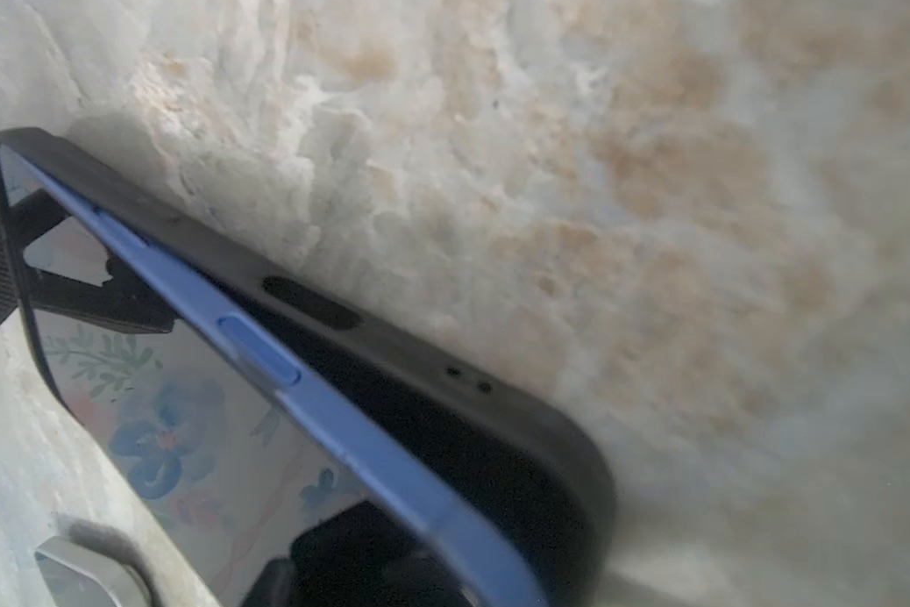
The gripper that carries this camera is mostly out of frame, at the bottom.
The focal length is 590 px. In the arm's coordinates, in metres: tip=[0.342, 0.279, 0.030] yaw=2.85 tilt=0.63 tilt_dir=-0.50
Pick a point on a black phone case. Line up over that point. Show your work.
Black phone case: at (516, 458)
Where the gripper would land: (392, 594)
Offset right in the picture: about 0.017 m
Offset up in the picture: about 0.029 m
Picture right, in the arm's axes = (cos(yaw), sin(yaw)) = (cos(2.85), sin(2.85)) = (-0.958, 0.287)
Picture up, in the arm's axes = (-sin(yaw), cos(yaw)) = (-0.287, -0.958)
Move = offset right * picture right + offset up * picture up = 0.017 * (-0.958, 0.287) + 0.029 * (-0.287, -0.958) = (-0.025, -0.023) m
Goal = tip + move = (0.342, 0.279) + (-0.025, -0.023) = (0.317, 0.256) m
Distance to move = sqrt((-0.025)^2 + (-0.023)^2) = 0.034 m
Lined up before the move (within 0.02 m)? 0.034 >= 0.02, so no
